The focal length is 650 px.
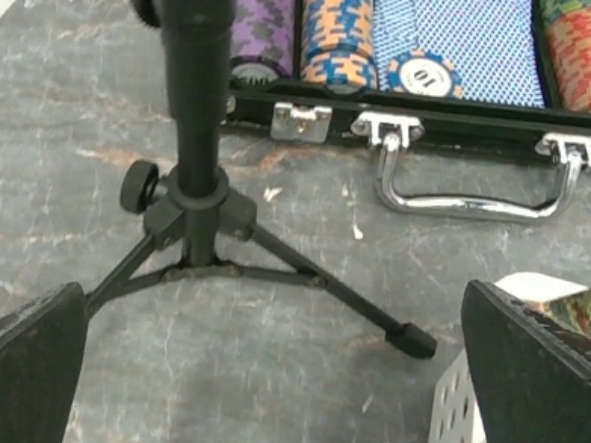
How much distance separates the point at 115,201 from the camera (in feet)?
1.035

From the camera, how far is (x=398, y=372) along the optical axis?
0.293 metres

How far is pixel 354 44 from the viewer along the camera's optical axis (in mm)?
329

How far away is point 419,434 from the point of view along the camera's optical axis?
27.9 cm

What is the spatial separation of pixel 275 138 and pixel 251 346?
0.382 ft

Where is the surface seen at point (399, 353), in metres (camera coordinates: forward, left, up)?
(0.297, -0.047, -0.060)

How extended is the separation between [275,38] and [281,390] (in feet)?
0.556

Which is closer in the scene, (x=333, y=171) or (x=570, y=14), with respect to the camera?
(x=333, y=171)

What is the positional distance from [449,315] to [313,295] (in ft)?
0.214

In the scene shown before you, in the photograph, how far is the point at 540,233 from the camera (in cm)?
34.1

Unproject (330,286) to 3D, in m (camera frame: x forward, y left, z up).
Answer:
(0.272, -0.014, -0.027)

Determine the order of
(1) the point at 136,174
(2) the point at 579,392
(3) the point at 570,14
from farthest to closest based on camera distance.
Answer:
(3) the point at 570,14, (1) the point at 136,174, (2) the point at 579,392

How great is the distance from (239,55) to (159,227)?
0.117 m

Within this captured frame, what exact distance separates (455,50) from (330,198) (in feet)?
0.372

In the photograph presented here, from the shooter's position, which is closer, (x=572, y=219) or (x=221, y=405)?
(x=221, y=405)

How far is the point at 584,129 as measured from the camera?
330 mm

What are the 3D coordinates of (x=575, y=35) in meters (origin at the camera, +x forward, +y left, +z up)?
(0.363, -0.155, 0.103)

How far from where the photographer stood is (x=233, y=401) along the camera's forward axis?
0.276 metres

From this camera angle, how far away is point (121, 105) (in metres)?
0.346

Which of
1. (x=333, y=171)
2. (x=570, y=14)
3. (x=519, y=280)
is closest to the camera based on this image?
(x=519, y=280)

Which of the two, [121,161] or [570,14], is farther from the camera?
[570,14]

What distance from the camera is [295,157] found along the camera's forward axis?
344 mm

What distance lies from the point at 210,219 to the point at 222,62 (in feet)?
0.254
